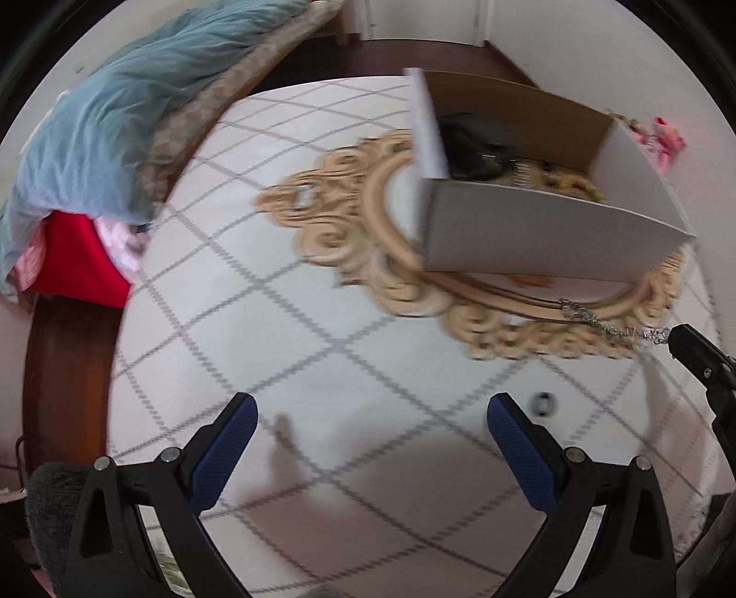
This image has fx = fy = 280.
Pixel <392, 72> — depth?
43 in
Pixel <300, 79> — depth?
44 in
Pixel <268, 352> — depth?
6 in
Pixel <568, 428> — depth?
5 in
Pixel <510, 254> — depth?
5 in
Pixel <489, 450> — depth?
5 in
